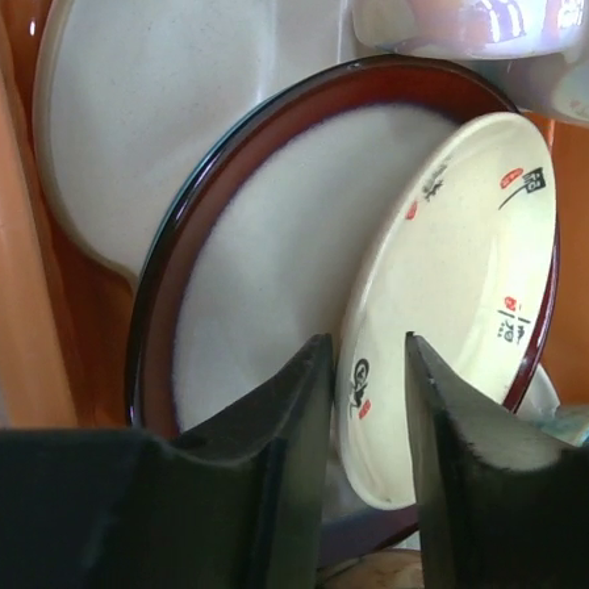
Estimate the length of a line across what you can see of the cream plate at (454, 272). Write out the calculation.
Real size ~ 13.9 cm
Edge pixels: (377, 506), (508, 113)
Apparent size = sqrt((508 - 377)**2 + (506 - 113)**2) = 414 px
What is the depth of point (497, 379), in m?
0.226
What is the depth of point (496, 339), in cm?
22.3
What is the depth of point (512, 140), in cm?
18.3
